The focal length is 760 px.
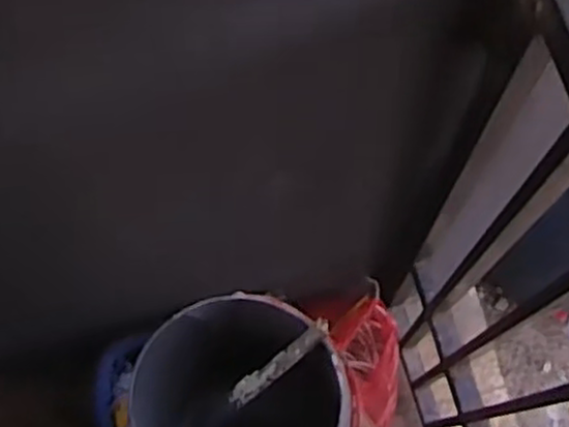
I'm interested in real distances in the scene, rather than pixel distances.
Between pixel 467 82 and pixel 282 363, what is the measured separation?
0.959ft

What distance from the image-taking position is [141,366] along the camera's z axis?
63.5 centimetres

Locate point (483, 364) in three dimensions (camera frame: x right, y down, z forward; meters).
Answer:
(0.417, 0.317, 1.566)

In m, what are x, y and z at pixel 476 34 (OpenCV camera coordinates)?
(0.154, -0.143, 0.611)

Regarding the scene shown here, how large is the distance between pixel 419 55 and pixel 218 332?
302 millimetres

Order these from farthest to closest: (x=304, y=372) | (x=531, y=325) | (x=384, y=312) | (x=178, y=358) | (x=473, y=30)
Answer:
1. (x=531, y=325)
2. (x=384, y=312)
3. (x=304, y=372)
4. (x=178, y=358)
5. (x=473, y=30)

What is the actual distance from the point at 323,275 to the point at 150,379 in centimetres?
63.4

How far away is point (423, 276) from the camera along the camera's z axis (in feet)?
3.772

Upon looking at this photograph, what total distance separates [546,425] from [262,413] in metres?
1.173

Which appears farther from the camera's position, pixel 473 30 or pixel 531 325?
pixel 531 325

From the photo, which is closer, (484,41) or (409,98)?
(484,41)

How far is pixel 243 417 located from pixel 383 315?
63.1 cm

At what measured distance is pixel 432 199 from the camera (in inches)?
38.29

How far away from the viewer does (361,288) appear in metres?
1.316

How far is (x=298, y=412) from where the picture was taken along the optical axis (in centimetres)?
79.4

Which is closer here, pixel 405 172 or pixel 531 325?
pixel 405 172

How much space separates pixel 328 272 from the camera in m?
1.258

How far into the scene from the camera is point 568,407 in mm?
1720

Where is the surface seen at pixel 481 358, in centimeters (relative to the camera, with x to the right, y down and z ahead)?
(41.3, 30.4, 156.6)

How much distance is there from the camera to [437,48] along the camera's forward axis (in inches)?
25.16

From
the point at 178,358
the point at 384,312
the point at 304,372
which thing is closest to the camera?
the point at 178,358

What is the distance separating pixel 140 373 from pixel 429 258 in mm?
616

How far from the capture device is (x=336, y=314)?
1315mm
